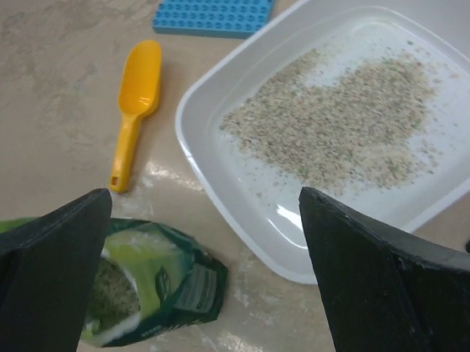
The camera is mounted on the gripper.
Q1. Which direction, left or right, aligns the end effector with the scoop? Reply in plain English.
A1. For the scoop, it's left.

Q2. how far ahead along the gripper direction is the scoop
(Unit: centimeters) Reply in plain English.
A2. 30 centimetres along the approach axis.

